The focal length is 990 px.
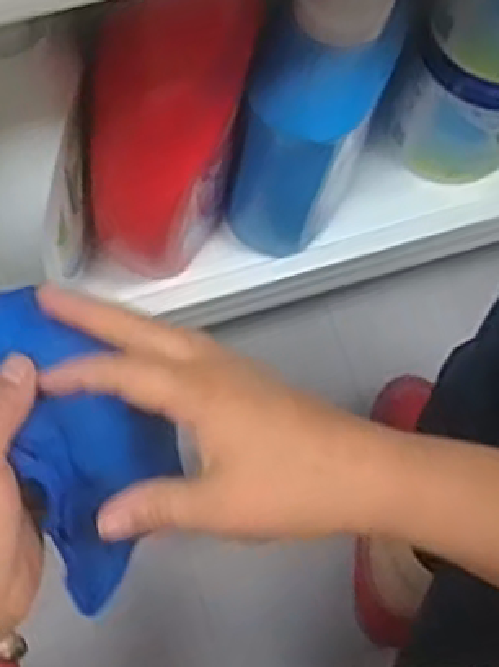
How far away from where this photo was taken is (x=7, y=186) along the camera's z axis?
58.0 centimetres

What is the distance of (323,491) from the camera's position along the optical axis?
15.46 inches

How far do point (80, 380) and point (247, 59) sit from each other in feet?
0.899

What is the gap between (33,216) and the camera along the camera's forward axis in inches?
23.23

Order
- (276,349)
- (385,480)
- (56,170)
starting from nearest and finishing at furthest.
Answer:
(385,480) < (56,170) < (276,349)

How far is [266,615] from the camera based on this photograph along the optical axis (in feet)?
2.865

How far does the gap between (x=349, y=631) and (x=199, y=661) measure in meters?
0.132

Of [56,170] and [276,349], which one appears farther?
[276,349]

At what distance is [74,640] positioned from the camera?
0.801m

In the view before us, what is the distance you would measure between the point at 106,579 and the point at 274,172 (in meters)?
0.332

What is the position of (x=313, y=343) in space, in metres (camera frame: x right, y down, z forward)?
(0.059, 0.010, 0.938)

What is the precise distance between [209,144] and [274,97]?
0.165 feet

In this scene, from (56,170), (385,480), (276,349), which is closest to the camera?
(385,480)

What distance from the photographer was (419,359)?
3.064 feet

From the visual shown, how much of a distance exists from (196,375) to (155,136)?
0.831 ft

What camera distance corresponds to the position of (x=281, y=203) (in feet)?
2.373

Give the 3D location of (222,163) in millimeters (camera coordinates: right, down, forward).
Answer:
(-20, -116, 684)

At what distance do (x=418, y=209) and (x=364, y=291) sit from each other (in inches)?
4.32

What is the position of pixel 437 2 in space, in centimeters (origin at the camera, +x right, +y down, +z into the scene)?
(12.4, -22.1, 68.3)

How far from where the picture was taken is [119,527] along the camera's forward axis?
40.4 cm

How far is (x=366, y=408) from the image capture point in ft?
3.088

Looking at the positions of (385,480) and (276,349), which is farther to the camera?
(276,349)
